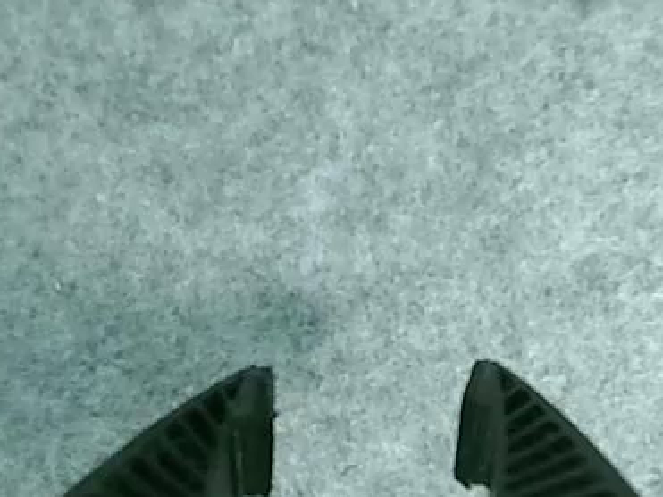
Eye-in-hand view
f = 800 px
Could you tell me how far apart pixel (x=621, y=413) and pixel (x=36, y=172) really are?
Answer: 11.9 cm.
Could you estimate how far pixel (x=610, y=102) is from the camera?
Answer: 14.9 cm.
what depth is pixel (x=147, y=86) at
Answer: 13.9 cm.
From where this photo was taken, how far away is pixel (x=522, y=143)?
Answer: 14.9 cm.
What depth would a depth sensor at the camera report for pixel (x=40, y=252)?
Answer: 14.1 cm.
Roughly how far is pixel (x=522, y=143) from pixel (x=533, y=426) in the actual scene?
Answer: 6.0 cm.
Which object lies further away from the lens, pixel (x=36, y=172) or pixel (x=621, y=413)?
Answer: Pixel (x=621, y=413).
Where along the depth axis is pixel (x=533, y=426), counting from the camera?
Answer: 10.7 cm.
